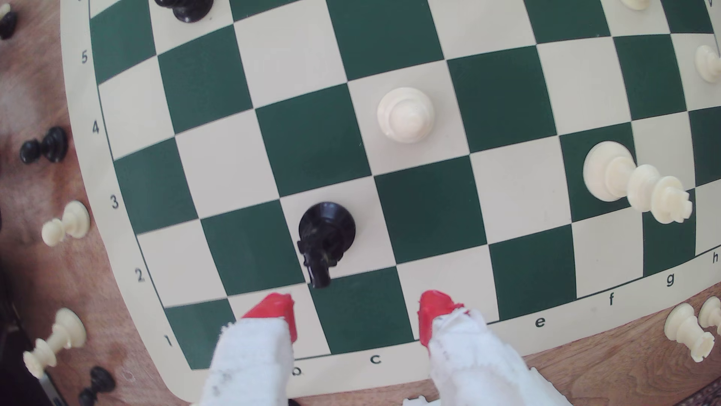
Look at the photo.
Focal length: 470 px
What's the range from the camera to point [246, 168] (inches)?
roughly 6.9 inches
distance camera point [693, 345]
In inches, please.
roughly 6.3 inches
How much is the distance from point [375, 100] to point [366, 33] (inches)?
roughly 1.0 inches
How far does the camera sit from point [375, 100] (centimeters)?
roughly 16.7 centimeters
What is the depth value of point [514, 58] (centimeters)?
roughly 16.2 centimeters
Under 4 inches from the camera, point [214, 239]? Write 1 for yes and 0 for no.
0
